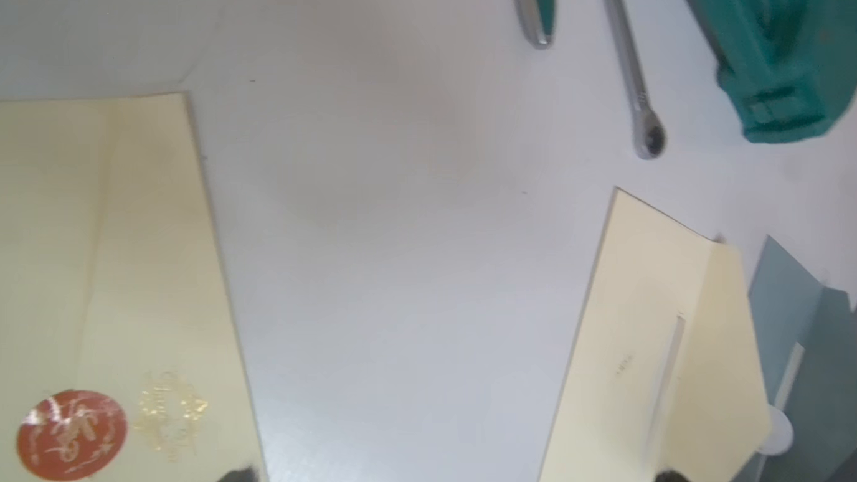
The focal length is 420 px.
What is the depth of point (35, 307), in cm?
14.6
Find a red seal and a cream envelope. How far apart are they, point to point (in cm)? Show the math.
Red seal: at (72, 431), depth ~ 15.3 cm
Cream envelope: at (662, 397), depth ~ 30.1 cm
Difference in the image plane ~ 29.3 cm
Depth difference = 30.1 - 15.3 = 14.8 cm
Total distance = sqrt(difference in the image plane**2 + depth difference**2) = sqrt(29.3**2 + 14.8**2) = 32.8 cm
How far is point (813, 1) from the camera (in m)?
0.250
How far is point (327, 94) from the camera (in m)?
0.182
